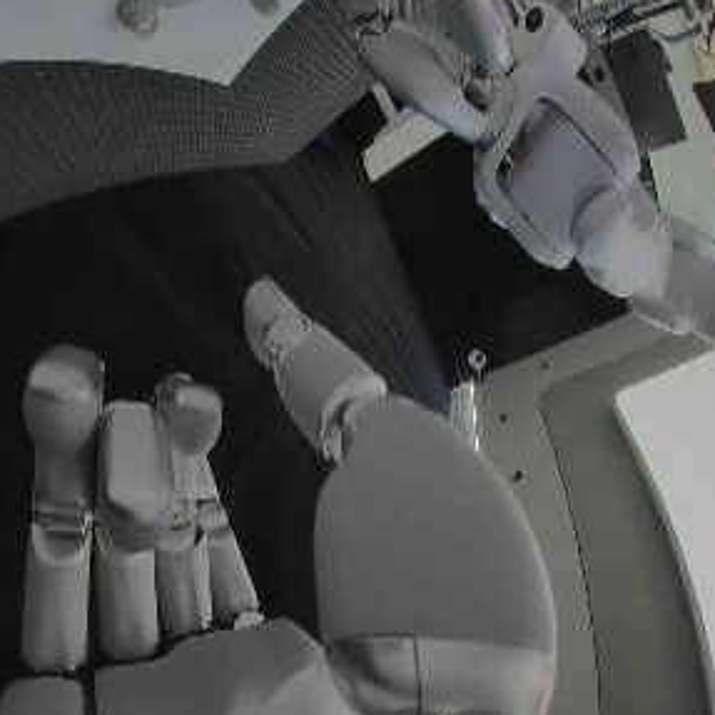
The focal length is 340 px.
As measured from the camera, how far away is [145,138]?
0.266m

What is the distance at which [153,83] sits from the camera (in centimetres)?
21.2

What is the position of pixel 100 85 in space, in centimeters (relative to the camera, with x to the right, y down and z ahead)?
(-16.2, -16.5, 16.6)

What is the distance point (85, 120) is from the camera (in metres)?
0.178

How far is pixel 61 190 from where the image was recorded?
209 millimetres

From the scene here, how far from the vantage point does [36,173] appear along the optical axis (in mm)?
166

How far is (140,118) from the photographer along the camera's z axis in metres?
0.234

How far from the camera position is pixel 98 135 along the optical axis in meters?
0.204

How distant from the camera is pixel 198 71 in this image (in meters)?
0.243

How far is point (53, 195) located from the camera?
20.3 centimetres
